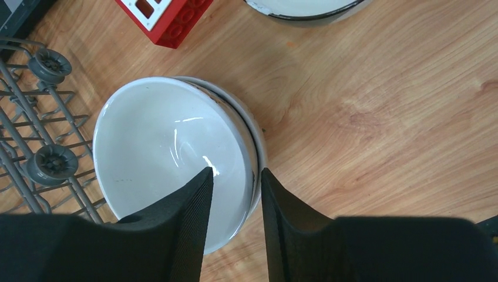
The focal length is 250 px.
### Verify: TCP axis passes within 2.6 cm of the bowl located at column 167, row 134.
No.

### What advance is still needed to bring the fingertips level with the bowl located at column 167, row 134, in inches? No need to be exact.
2

